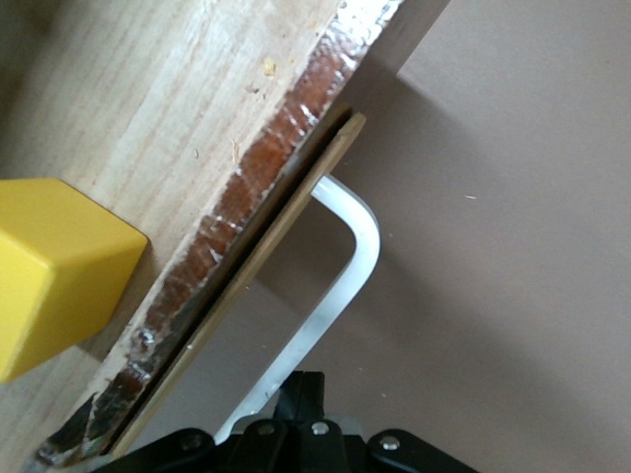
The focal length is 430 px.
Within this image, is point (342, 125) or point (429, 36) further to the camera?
point (429, 36)

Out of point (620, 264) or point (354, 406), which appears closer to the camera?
point (620, 264)

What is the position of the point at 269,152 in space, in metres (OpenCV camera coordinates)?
(-0.011, -0.020, 0.100)

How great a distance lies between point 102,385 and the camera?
0.397 feet

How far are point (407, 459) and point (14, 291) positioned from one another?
130 millimetres

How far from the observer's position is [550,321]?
268mm

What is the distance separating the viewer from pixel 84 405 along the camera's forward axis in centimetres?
12.3

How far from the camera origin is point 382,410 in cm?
30.3

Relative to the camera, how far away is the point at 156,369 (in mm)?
118

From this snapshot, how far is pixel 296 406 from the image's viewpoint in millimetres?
130

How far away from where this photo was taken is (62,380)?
0.675 feet

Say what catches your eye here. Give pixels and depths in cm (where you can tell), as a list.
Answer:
- white handle (354,274)
- tray floor (174,79): 16.9 cm

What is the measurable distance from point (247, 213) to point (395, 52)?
6.3 centimetres

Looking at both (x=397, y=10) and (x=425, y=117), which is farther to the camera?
(x=425, y=117)

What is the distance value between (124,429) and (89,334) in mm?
68

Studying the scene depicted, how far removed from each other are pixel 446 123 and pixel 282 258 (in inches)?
5.50

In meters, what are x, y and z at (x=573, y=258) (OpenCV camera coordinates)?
(0.162, 0.014, 0.259)

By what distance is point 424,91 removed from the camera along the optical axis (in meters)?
0.259
